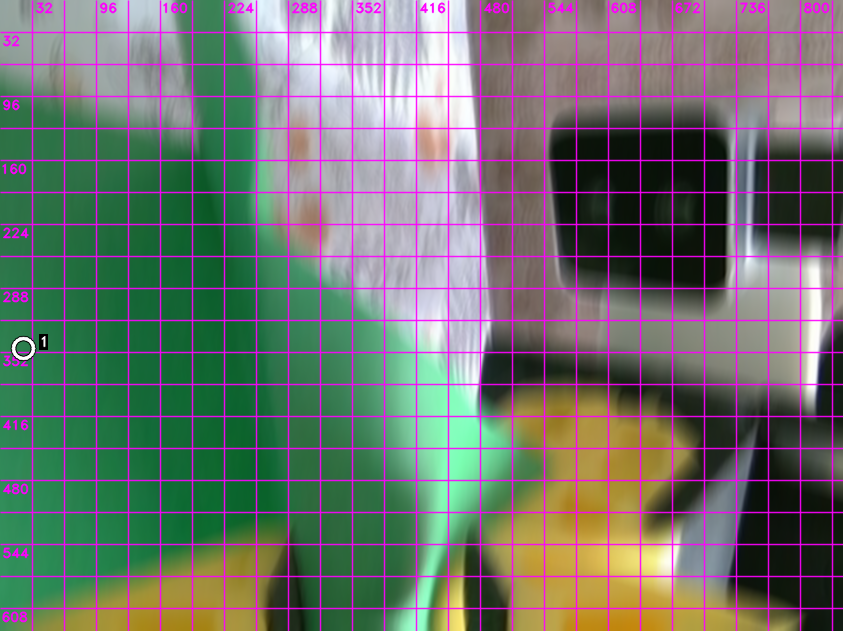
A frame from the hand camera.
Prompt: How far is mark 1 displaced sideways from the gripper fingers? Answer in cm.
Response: Left 8.6 cm.

